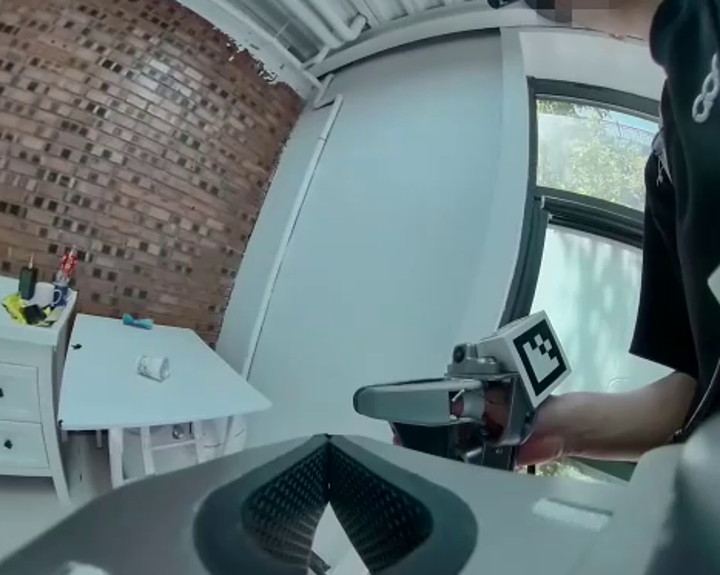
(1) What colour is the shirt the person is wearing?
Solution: The person's shirt is black.
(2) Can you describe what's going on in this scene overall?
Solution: A person stands by a window in a room with a brick wall and a plain pale wall, holding a gripper-like device that has a black and white square marker on it. Another gripper's jaws fill the bottom of the view, and pale furniture with a few small items on top stands off to the left.
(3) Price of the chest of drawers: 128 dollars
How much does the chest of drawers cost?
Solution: The chest of drawers costs 128 dollars.
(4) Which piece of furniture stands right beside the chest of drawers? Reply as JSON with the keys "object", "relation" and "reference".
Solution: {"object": "table", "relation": "next to", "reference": "chest of drawers"}
(5) Can you tell how far the spot at [289, 412] is from the camera? In mm, please.
Solution: approximately 884 mm
(6) how far the spot at [182, 332] from the spot at [452, 201]
In mm, please.
Solution: approximately 1364 mm
(7) Tell me the distance from the viewpoint to the spot at [452, 201]. In mm, please.
Solution: approximately 798 mm
